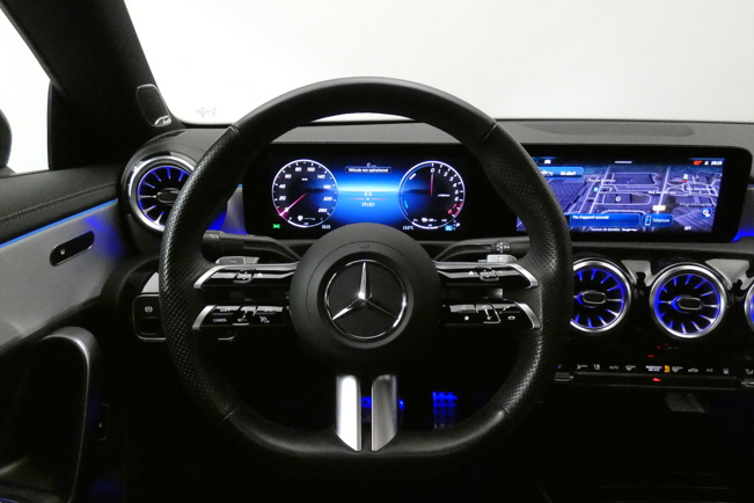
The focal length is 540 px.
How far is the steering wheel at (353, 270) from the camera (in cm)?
49.9
